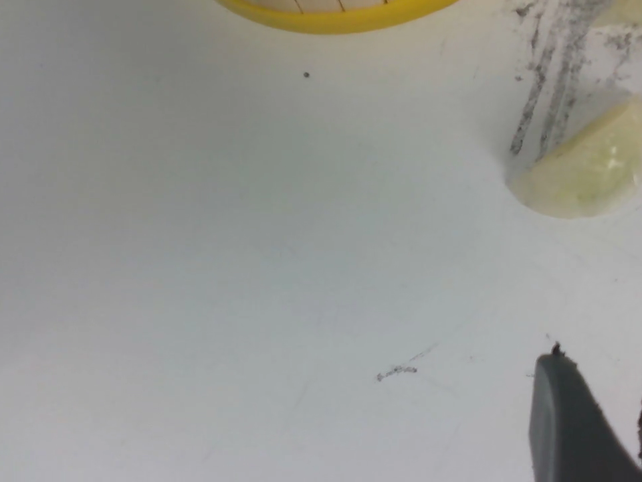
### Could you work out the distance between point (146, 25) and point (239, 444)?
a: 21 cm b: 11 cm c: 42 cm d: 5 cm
a

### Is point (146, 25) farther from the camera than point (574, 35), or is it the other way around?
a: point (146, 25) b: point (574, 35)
a

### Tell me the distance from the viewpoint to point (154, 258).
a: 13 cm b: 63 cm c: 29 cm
c

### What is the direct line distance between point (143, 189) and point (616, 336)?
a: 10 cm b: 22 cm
b

